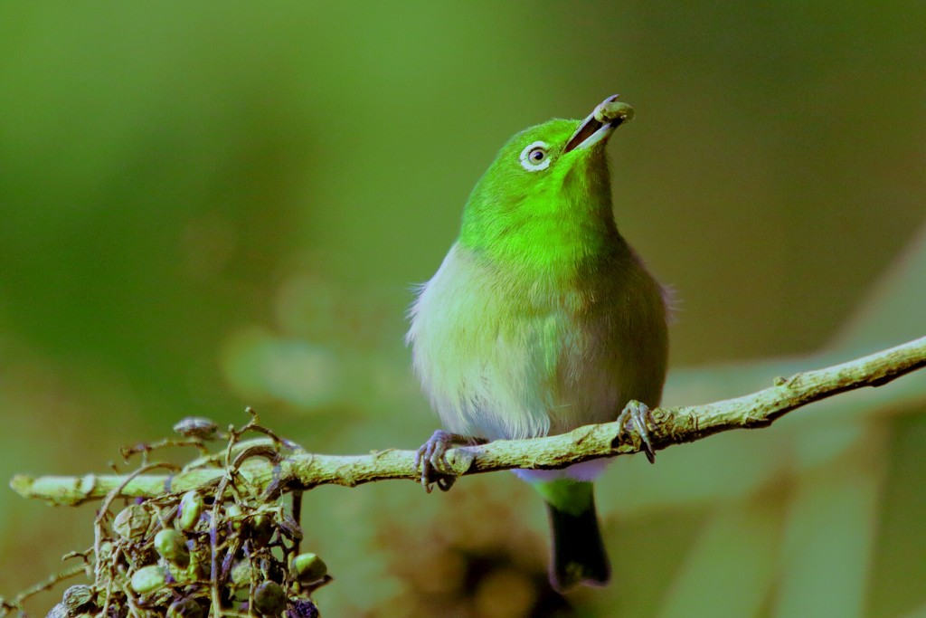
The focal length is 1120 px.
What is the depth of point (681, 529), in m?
0.275
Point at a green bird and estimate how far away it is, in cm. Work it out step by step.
Location: (543, 321)
Endpoints: (543, 125), (551, 581)
Apparent span = sqrt((551 - 543)^2 + (581 - 125)^2) = 456 px
Real span: about 8.8 cm
Distance from the camera = focal length * real span / apparent span = 1120 * 8.8 / 456 = 21.6 cm
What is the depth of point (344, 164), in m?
0.303
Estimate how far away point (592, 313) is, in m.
0.213
